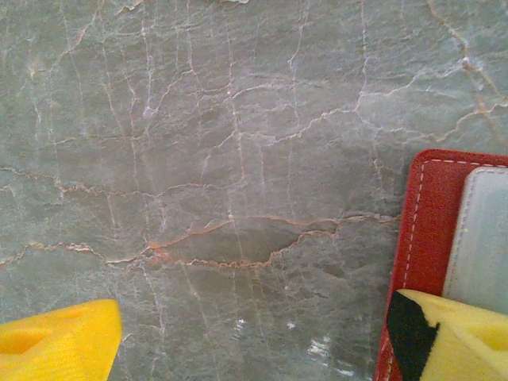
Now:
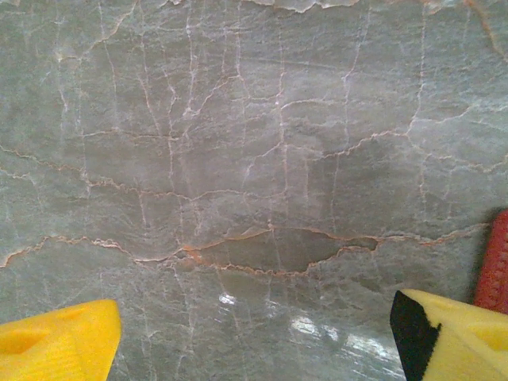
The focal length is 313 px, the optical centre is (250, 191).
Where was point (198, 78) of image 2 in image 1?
[155, 77]
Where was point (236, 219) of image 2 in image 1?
[197, 212]
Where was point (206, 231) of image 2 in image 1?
[171, 227]
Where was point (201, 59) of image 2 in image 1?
[156, 59]
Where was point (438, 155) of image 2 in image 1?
[389, 128]
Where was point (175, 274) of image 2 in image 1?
[144, 273]
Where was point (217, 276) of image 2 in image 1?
[183, 272]
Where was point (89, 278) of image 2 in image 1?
[66, 283]
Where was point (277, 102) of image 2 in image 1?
[228, 92]
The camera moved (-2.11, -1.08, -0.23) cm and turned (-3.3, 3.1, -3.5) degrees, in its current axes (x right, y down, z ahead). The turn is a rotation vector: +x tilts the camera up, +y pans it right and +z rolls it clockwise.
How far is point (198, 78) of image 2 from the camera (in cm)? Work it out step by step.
Same point in image 1: (155, 77)
Lens distortion: small
Without the rotation = (155, 77) rotated by (3.3, -3.1, 3.5) degrees = (142, 47)
Parallax in x = 142 - 198 = -56 px
Pixels from centre = 142 - 250 = -108 px
Depth = (focal length * move right - pixels from centre * move ahead) / parallax = (313 * (-2.11) - (-108) * (-0.23)) / (-56) = (-660.43 - 24.84) / (-56) = -685.27 / (-56) = 12.2 cm
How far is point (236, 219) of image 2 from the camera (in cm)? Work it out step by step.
Same point in image 1: (197, 212)
Lens distortion: small
Without the rotation = (197, 212) rotated by (3.3, -3.1, 3.5) degrees = (179, 190)
Parallax in x = 179 - 236 = -57 px
Pixels from centre = 179 - 250 = -71 px
Depth = (focal length * move right - pixels from centre * move ahead) / parallax = (313 * (-2.11) - (-71) * (-0.23)) / (-57) = (-660.43 - 16.33) / (-57) = -676.76 / (-57) = 11.9 cm
